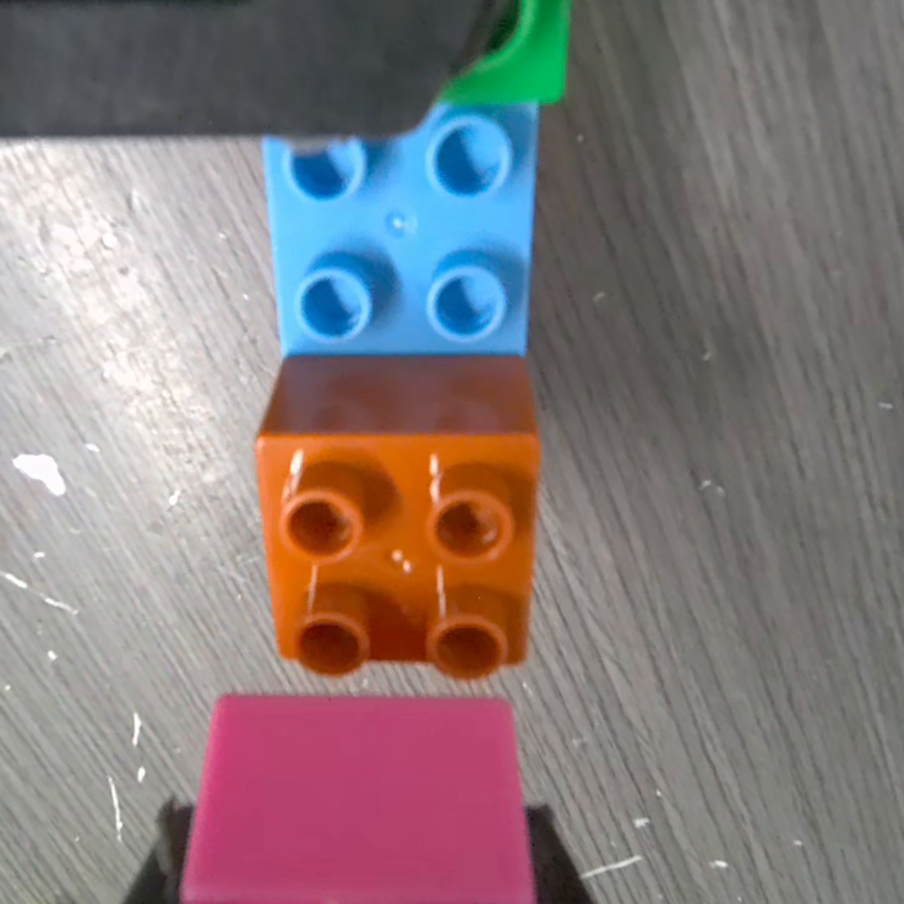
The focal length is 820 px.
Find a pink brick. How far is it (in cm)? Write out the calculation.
Position in the image: (358, 871)
Edges: (181, 888), (533, 893)
Apparent size = sqrt((533 - 181)^2 + (893 - 888)^2) = 352 px
Actual size: about 3.0 cm
Depth = focal length * actual size / apparent size = 820 * 3.0 / 352 = 7.0 cm
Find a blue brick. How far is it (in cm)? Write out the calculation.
Position in the image: (398, 217)
Edges: (270, 232), (531, 228)
Apparent size = sqrt((531 - 270)^2 + (232 - 228)^2) = 261 px
Actual size: about 2.8 cm
Depth = focal length * actual size / apparent size = 820 * 2.8 / 261 = 8.8 cm
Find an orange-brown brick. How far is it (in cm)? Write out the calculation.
Position in the image: (398, 447)
Edges: (398, 358), (398, 660)
Apparent size = 660 - 358 = 302 px
Actual size: about 3.4 cm
Depth = focal length * actual size / apparent size = 820 * 3.4 / 302 = 9.2 cm
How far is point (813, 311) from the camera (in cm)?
13.5
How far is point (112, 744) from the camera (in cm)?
19.3
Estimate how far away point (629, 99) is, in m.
0.126
